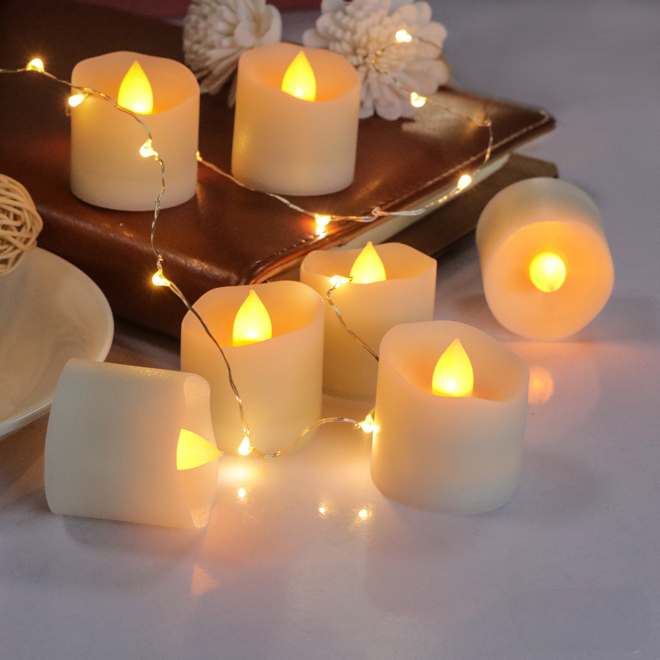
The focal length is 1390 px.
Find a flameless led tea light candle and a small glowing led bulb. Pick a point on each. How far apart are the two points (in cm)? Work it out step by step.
Flameless led tea light candle: at (448, 418), depth ≈ 33.5 cm
Small glowing led bulb: at (453, 373), depth ≈ 34.4 cm
Difference in the image plane ≈ 1.1 cm
Depth difference = 34.4 − 33.5 = 0.9 cm
Straight-line distance = √(difference in the image plane² + depth difference²) = √(1.1² + 0.9²) = 1.4 cm
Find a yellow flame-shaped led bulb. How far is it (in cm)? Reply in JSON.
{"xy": [251, 322], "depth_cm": 36.1}
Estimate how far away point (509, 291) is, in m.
0.423
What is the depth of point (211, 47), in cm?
50.4
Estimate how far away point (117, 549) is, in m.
0.335
